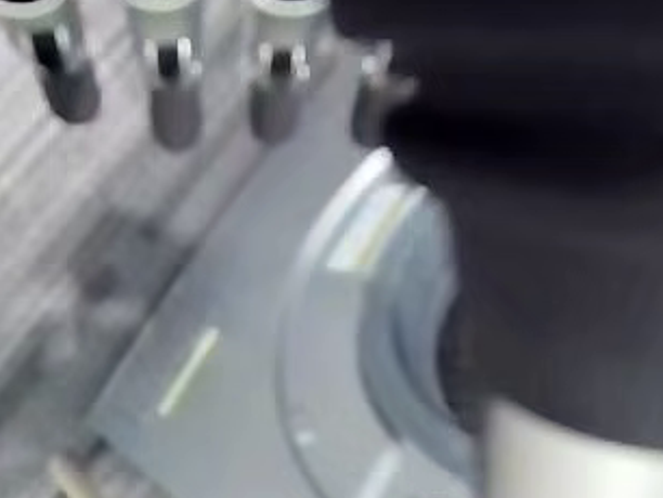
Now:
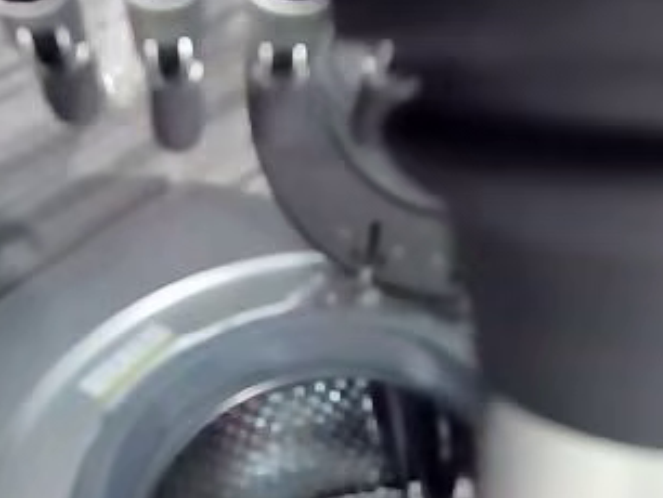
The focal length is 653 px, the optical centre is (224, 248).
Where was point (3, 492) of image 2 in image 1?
[294, 379]
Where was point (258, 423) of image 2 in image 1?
hidden
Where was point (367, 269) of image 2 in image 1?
hidden
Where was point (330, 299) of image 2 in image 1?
hidden
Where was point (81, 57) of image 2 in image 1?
on the gripper
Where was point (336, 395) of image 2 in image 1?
hidden
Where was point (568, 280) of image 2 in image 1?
on the gripper
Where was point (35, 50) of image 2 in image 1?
on the gripper
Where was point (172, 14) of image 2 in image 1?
on the gripper
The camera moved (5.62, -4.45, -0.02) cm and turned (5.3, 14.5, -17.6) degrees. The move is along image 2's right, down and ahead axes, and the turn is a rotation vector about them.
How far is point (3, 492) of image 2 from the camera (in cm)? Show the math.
Match in image 1: (294, 379)
Lens distortion: small
Corrected for the turn = (294, 379) rotated by (-5.3, -14.5, 17.6) degrees = (76, 435)
Disparity in x = 76 - 3 = 73 px
Pixels from centre = 76 - 224 = -148 px
Depth = (focal length * move right - pixels from centre * move ahead) / disparity = (653 * 5.62 - (-148) * (-0.02)) / 73 = (3669.86 - 2.96) / 73 = 3666.9 / 73 = 50.2 cm
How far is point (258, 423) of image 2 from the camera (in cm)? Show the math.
Match in image 1: hidden, so can't triangulate
Depth by eye ~ 62.8 cm
